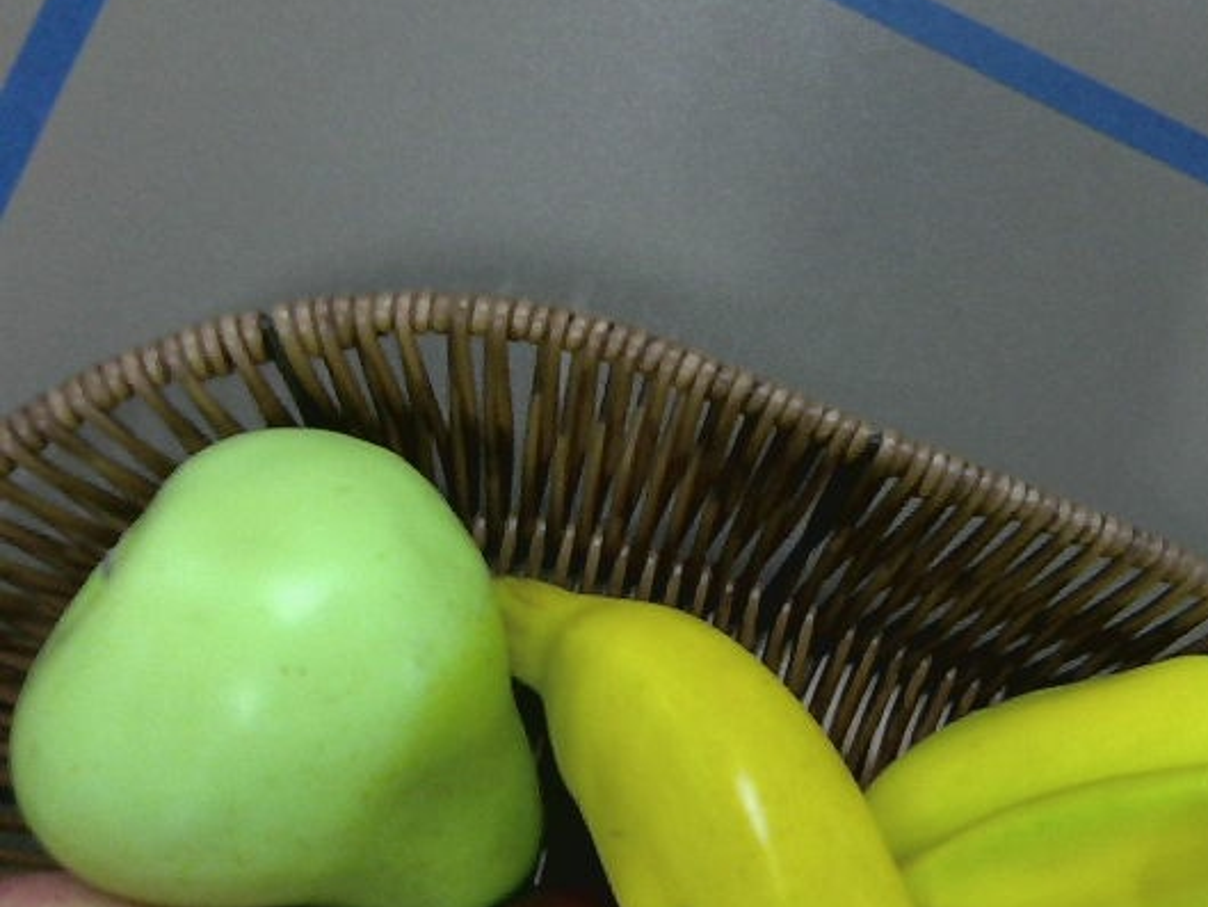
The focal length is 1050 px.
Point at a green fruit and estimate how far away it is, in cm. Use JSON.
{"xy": [266, 716], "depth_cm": 14.0}
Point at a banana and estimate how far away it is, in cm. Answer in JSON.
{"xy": [747, 864], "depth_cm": 13.6}
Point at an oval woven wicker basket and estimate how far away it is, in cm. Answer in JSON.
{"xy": [916, 590], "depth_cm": 20.8}
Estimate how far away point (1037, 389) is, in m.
0.23
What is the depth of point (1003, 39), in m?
0.23
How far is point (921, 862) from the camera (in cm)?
16.4
